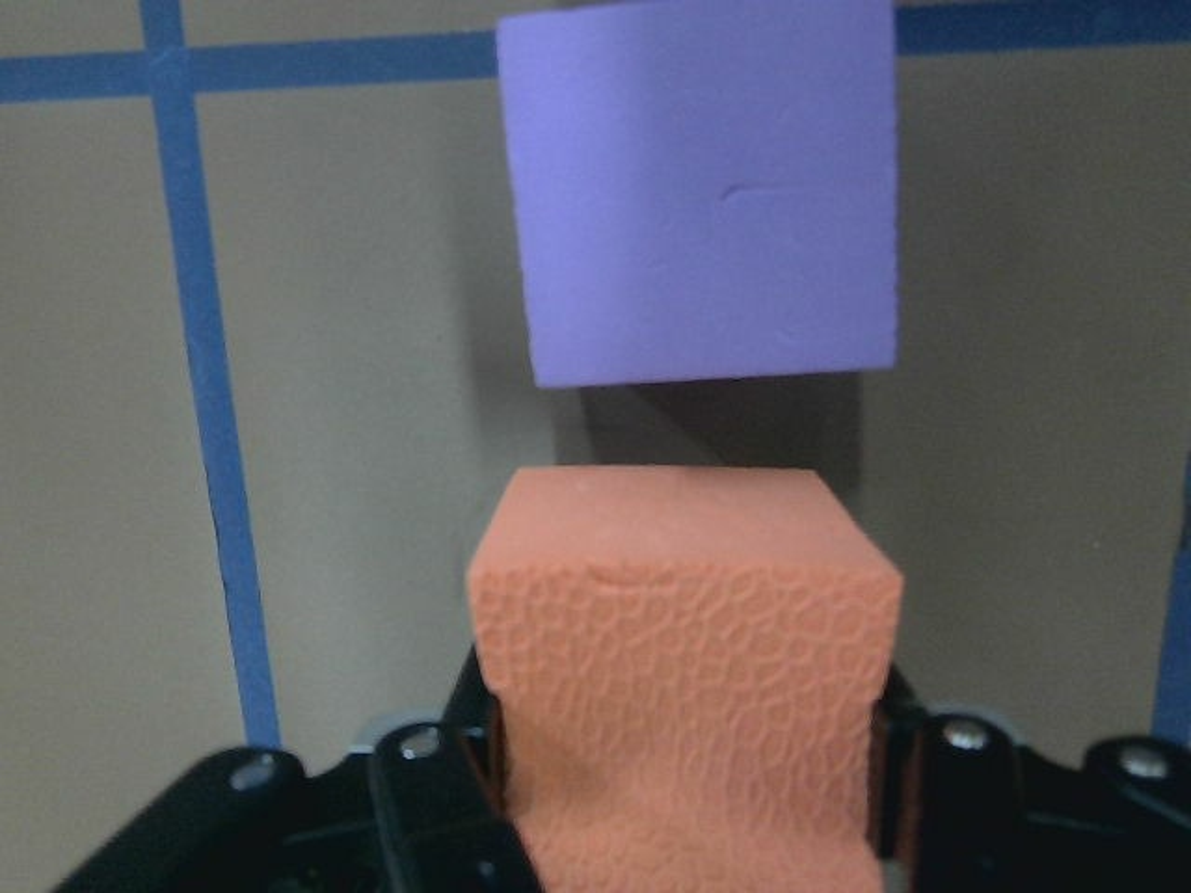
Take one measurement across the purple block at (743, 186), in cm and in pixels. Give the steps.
Physical size ≈ 6.0 cm
Edges: (514, 198), (897, 178)
Apparent size = √((897 − 514)² + (198 − 178)²) = 384 px
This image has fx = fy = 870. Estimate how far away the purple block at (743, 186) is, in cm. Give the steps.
Depth = focal length × physical size / apparent size = 870 × 6.0 / 384 = 13.6 cm
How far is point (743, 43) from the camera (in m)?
0.13
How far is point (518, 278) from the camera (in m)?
0.20
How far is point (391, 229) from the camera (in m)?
0.20
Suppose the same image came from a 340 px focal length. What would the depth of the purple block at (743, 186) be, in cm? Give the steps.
Depth = focal length × physical size / apparent size = 340 × 6.0 / 384 = 5.3 cm
